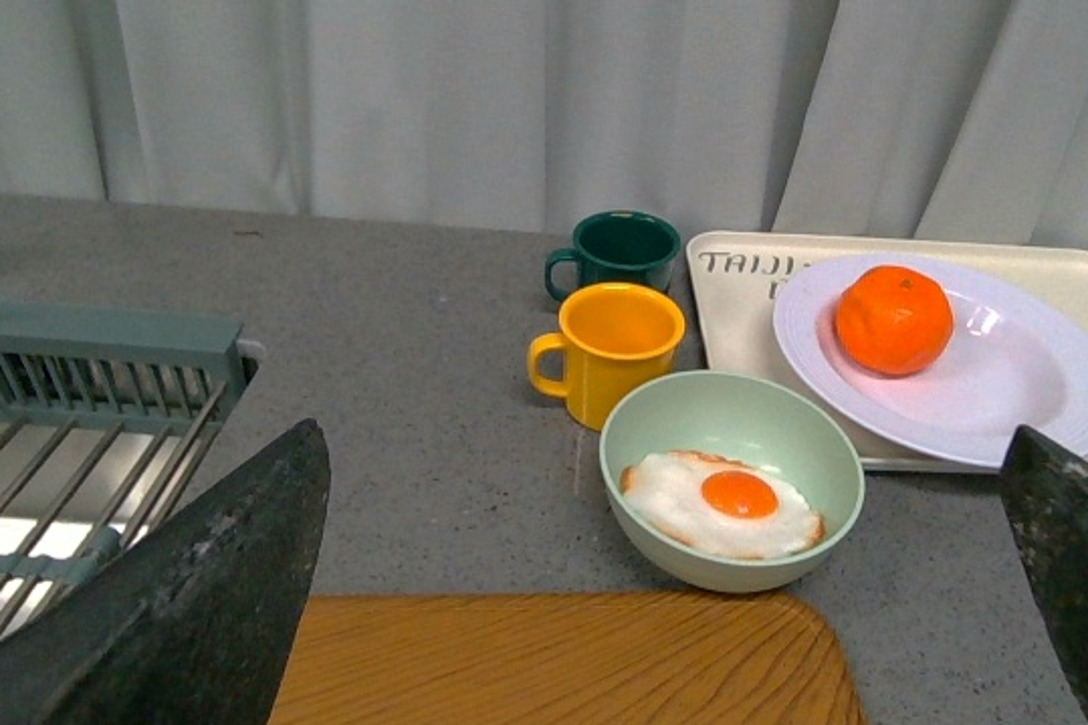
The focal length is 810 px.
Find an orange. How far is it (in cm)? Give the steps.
Position in the image: (893, 320)
Edge pixels: (844, 295), (945, 346)
Apparent size = √((945 - 844)² + (346 - 295)²) = 113 px
Actual size ≈ 7.2 cm
Depth = focal length × actual size / apparent size = 810 × 7.2 / 113 = 51.6 cm
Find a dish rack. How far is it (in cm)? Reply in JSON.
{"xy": [81, 412], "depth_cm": 57.2}
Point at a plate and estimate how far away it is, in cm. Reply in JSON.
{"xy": [1018, 362], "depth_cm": 57.6}
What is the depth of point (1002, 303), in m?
0.608
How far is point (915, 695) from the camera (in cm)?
36.4
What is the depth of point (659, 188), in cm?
67.4
